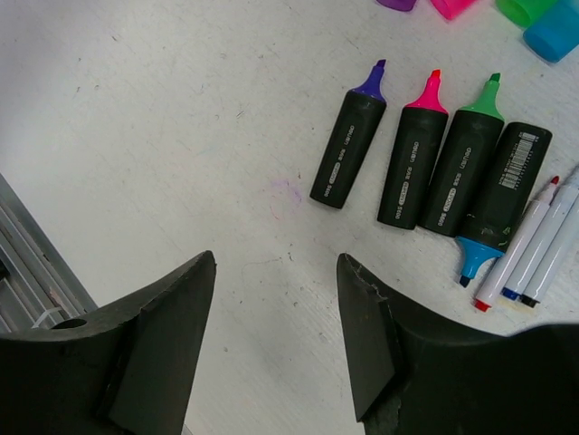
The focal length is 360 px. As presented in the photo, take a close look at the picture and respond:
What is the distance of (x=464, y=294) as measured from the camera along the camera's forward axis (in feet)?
0.713

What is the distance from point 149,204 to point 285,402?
0.185m

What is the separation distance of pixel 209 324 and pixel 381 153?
17.7 centimetres

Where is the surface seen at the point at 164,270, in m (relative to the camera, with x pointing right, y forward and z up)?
(-0.100, 0.283, -0.038)

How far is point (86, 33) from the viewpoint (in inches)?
12.33

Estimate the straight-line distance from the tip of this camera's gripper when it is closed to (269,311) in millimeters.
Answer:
116

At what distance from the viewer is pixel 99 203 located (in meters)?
0.305

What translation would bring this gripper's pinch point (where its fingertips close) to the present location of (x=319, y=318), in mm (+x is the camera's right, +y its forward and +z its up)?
(27, 95, -49)

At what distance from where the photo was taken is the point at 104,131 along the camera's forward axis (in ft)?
0.999

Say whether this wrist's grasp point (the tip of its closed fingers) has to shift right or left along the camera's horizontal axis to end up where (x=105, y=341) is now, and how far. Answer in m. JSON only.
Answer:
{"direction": "left", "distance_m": 0.027}

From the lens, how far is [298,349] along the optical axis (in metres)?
0.248

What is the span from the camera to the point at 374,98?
221 millimetres

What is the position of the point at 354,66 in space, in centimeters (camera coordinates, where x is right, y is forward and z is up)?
(4.4, 24.1, 10.6)

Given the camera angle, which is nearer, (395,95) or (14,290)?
(395,95)

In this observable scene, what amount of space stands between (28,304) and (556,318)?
0.422 metres

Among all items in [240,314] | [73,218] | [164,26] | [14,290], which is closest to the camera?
[240,314]

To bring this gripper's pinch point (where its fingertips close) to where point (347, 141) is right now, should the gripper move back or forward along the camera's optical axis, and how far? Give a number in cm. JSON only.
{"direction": "forward", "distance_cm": 7.7}

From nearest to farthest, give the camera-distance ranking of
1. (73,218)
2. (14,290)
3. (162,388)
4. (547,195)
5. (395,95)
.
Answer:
(162,388) < (547,195) < (395,95) < (73,218) < (14,290)

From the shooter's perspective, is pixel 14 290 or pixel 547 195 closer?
pixel 547 195

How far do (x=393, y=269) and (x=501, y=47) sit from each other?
0.151 m

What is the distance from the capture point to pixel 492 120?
0.657 ft

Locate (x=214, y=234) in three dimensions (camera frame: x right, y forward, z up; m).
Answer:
(-0.057, 0.270, -0.009)

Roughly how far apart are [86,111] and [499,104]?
1.065 feet

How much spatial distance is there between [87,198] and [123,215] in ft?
0.140

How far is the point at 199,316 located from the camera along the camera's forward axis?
4.97 inches

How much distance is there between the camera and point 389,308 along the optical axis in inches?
3.51

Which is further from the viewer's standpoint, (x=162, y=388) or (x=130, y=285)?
(x=130, y=285)
